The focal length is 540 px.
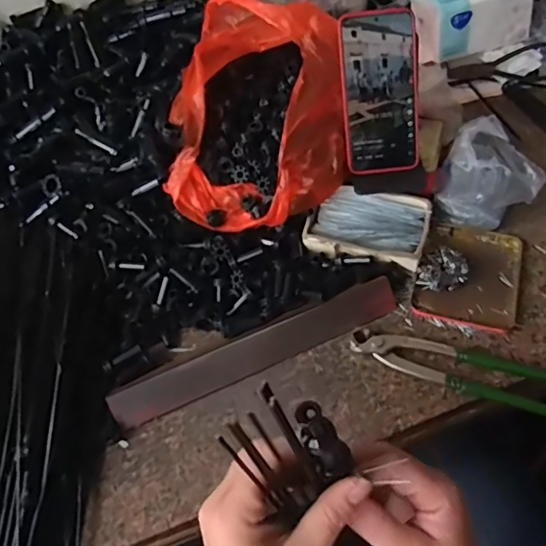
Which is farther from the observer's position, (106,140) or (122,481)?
(106,140)

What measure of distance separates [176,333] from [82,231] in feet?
0.489

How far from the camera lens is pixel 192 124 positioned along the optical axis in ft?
1.886

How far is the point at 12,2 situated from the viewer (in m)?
0.729

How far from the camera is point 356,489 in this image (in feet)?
0.998

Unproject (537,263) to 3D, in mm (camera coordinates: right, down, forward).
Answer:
(281, -10, 549)

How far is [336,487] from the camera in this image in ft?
1.005

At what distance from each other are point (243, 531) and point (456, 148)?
46.5cm

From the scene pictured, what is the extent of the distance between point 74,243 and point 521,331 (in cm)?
45.8

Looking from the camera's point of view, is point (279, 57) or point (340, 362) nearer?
point (340, 362)

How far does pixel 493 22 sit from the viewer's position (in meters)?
0.685

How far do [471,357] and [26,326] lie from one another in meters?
0.415

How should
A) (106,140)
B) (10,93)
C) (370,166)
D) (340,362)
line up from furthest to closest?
(10,93) → (106,140) → (370,166) → (340,362)

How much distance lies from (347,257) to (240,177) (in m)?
0.145

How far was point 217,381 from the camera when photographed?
520mm

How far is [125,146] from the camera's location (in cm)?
62.0

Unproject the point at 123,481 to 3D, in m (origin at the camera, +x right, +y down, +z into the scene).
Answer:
(-0.127, 0.178, 0.489)

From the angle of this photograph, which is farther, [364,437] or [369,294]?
[369,294]

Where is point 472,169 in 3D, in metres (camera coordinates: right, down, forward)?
(0.221, -0.115, 0.571)

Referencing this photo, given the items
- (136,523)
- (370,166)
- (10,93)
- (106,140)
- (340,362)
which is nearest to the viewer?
(136,523)

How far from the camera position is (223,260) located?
1.864 ft

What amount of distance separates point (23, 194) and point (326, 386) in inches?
14.97

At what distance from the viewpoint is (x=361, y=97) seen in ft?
1.784
